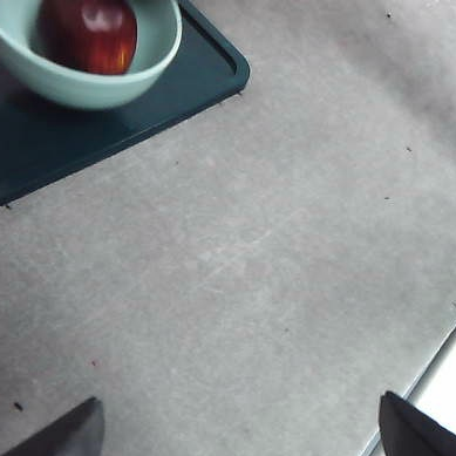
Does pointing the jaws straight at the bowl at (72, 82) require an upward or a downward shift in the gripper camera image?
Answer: up
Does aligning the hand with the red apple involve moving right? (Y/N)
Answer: N
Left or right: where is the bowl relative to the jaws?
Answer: left
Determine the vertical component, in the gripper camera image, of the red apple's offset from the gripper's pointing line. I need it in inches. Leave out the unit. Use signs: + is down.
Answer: -3.8
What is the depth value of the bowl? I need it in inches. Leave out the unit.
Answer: 12.0
